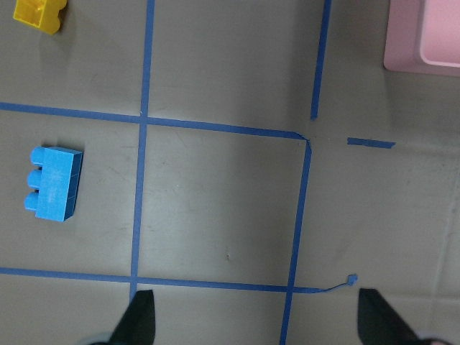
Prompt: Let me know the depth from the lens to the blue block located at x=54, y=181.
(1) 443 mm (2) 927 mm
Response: (1)

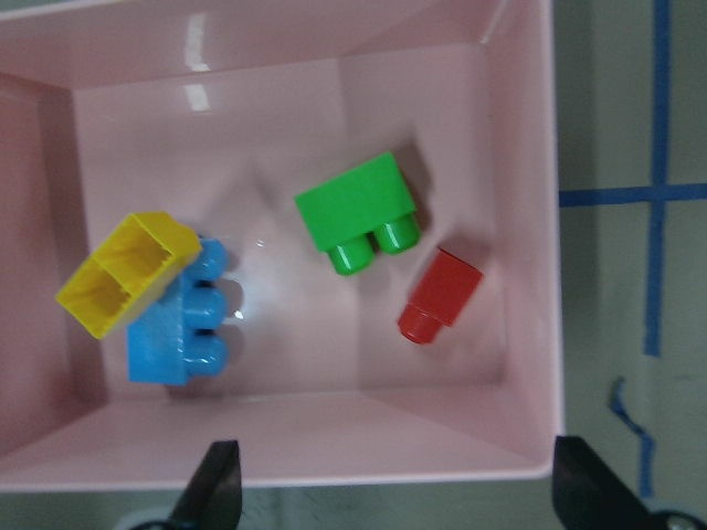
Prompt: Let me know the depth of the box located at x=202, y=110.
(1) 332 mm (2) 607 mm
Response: (1)

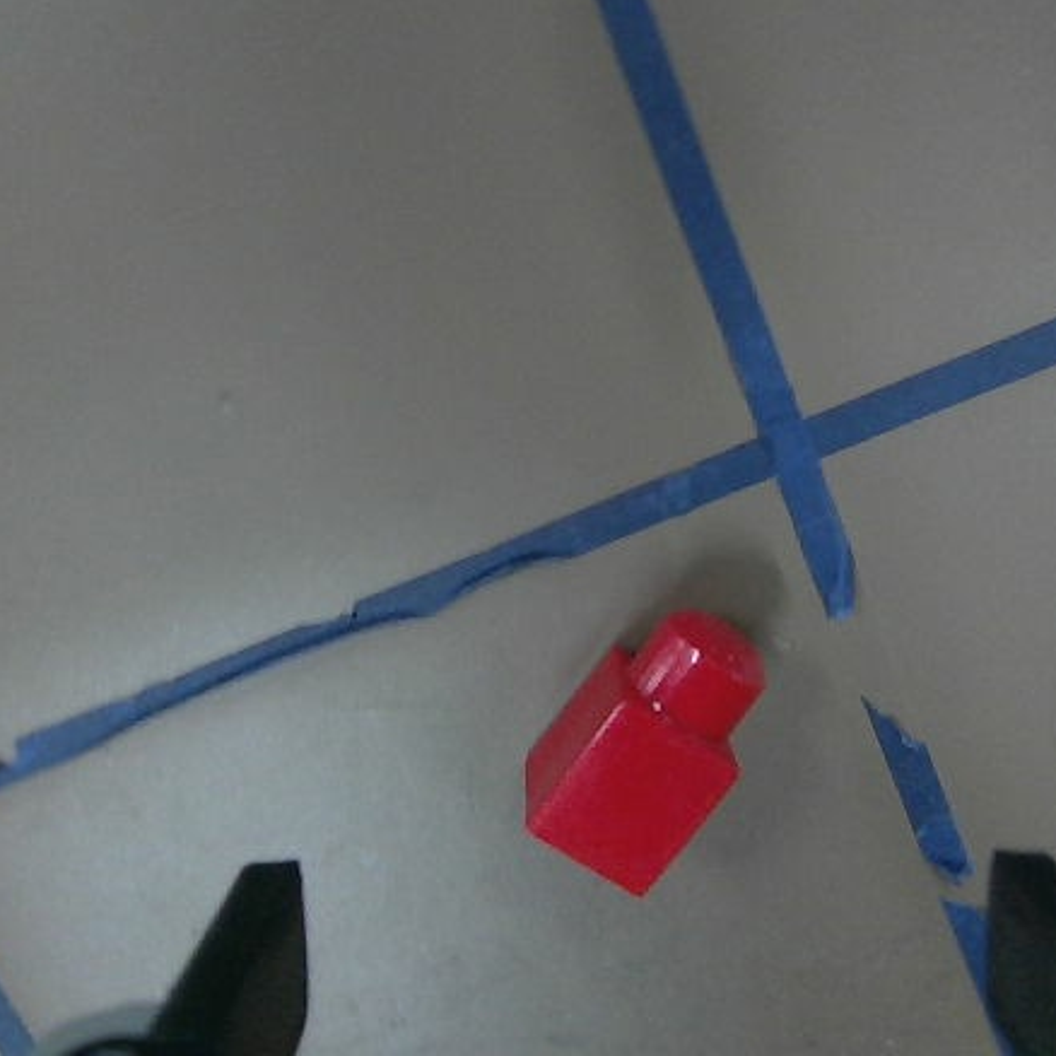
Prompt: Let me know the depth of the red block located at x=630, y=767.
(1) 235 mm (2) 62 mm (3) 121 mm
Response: (1)

